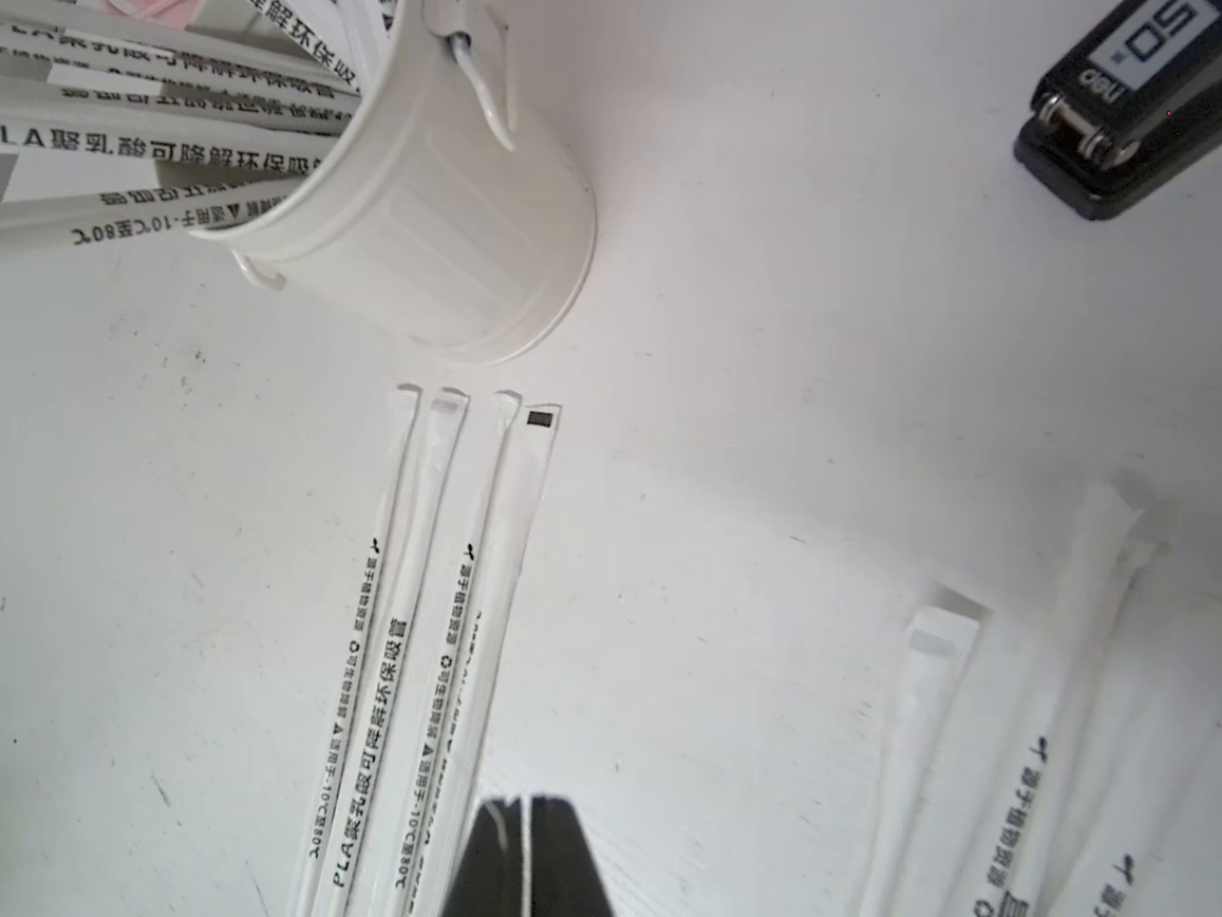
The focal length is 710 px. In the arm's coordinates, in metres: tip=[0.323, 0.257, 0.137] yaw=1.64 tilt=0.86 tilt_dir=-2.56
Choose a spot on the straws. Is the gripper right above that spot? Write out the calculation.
Straws: pixel (102, 80)
Spot straight below the gripper: (738, 732)
Gap right in the image ≈ -0.132 m
Gap up in the image ≈ 0.163 m
Image right, in the arm's axes = (cos(yaw), sin(yaw)) = (cos(1.64), sin(1.64)) = (-0.069, 0.998)
Image up, in the arm's axes = (-sin(yaw), cos(yaw)) = (-0.998, -0.069)
Move = gap right × image right + gap up × image up = -0.132 × (-0.069, 0.998) + 0.163 × (-0.998, -0.069) = (-0.154, -0.143) m
Goal = tip + move = (0.323, 0.257) + (-0.154, -0.143) = (0.169, 0.114) m
Distance to move = √((-0.154)² + (-0.143)²) = 0.210 m
Lined up (within 0.02 m)? 0.210 ≥ 0.02, so no
